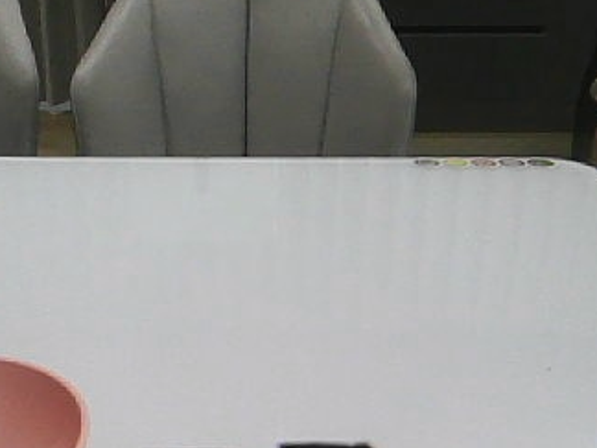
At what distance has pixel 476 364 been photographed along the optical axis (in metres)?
0.544

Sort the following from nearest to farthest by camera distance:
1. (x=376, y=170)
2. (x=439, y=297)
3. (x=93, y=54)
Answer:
(x=439, y=297) → (x=376, y=170) → (x=93, y=54)

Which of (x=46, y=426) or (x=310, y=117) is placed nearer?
(x=46, y=426)

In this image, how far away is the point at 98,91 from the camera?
1.216 meters

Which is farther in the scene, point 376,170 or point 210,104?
point 210,104

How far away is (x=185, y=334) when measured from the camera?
1.851 ft

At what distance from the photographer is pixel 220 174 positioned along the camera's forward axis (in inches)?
34.37

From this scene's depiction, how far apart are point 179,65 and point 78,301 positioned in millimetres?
744

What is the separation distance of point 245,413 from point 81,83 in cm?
83.0

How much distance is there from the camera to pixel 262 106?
1.318 meters

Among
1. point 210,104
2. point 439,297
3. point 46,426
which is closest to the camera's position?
point 46,426

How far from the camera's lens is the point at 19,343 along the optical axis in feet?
1.790

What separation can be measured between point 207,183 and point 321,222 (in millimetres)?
140

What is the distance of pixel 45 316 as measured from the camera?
0.581 metres

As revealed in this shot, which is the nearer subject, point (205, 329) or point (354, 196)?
point (205, 329)

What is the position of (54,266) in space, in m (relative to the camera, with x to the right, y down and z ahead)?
(-0.180, 0.031, 0.658)

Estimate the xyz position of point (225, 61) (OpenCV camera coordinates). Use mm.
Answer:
(-105, -233, 1313)

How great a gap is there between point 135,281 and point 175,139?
0.693 meters

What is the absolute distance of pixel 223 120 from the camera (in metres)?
1.323

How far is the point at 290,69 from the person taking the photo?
1.299m

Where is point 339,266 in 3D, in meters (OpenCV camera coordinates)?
(0.031, 0.032, 0.676)

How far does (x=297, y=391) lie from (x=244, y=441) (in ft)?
0.191

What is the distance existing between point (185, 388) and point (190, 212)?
28.7 centimetres
